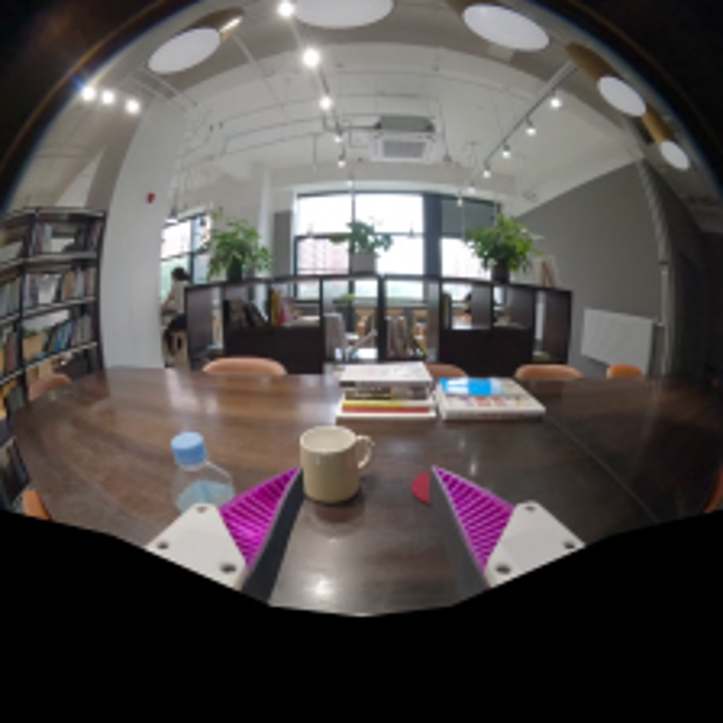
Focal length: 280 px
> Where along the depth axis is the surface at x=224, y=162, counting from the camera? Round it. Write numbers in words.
four hundred thirteen centimetres
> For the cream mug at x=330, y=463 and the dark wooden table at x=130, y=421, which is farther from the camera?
the dark wooden table
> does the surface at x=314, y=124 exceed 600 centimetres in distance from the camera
no
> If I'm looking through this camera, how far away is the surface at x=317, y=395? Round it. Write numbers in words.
eighty-three centimetres
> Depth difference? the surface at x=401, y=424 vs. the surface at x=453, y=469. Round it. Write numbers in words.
nineteen centimetres
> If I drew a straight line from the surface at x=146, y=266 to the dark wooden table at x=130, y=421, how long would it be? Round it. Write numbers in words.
two hundred eighty-one centimetres
